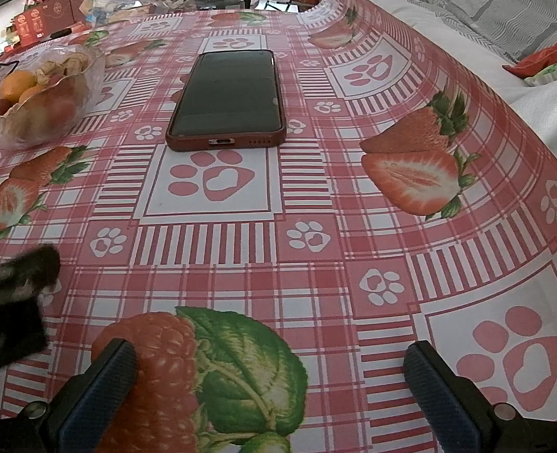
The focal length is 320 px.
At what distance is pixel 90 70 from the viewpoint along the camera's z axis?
0.618 feet

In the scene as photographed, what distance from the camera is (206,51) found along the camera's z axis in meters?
0.316

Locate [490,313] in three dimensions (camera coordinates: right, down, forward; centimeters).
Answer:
(8.9, 3.4, 10.9)

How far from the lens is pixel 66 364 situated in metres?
0.101

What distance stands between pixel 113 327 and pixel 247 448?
7.1 centimetres

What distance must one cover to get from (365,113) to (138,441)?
0.235m

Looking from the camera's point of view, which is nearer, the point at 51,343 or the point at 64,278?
the point at 51,343

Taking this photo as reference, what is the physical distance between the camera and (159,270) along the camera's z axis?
13.4cm

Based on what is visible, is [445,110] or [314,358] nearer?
[314,358]

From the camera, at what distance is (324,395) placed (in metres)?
0.102

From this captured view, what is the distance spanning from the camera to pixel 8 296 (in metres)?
0.067

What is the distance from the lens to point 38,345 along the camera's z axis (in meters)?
0.071

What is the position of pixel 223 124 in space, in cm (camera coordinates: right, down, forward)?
(-3.4, -6.5, 19.4)

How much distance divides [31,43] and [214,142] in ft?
8.515

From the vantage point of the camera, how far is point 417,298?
4.96 inches

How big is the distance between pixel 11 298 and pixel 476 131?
0.687ft

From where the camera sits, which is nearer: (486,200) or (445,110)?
(486,200)

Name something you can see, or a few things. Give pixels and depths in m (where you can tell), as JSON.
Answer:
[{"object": "glass bowl", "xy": [40, 98]}, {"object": "phone", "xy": [227, 100], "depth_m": 0.214}]
